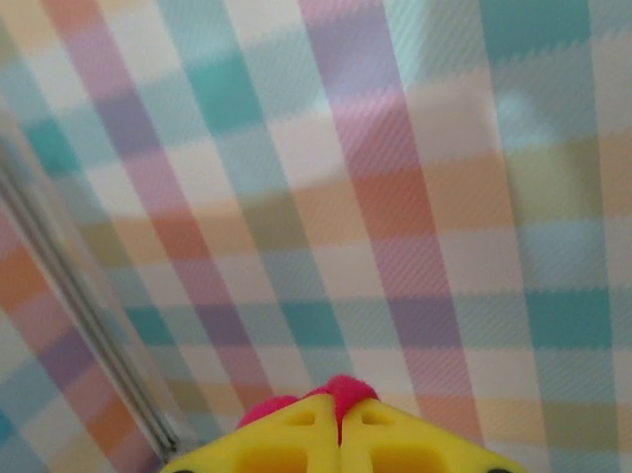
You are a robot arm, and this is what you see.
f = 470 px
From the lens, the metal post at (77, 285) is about 88 centimetres away.
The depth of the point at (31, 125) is 73 centimetres.
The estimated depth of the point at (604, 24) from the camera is 39 centimetres.
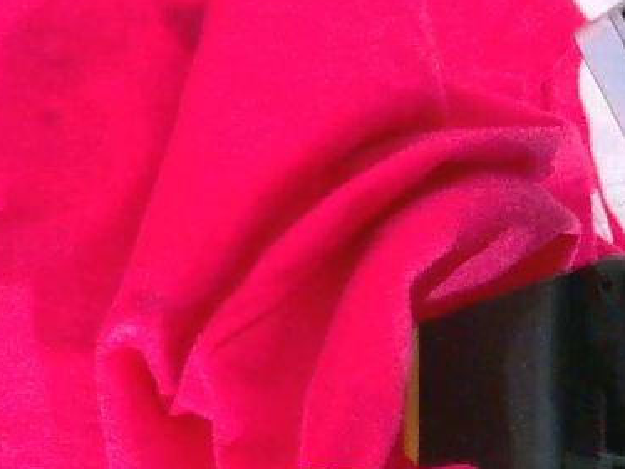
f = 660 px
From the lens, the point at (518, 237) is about 19 centimetres away.
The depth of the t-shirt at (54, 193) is 18 centimetres.
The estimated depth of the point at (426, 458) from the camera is 15 centimetres.
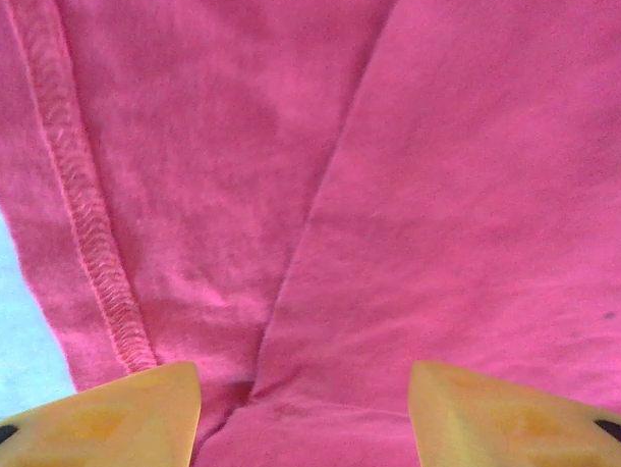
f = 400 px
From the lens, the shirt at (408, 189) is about 10 centimetres away.
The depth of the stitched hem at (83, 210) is 9 centimetres.
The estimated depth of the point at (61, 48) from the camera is 7 centimetres.
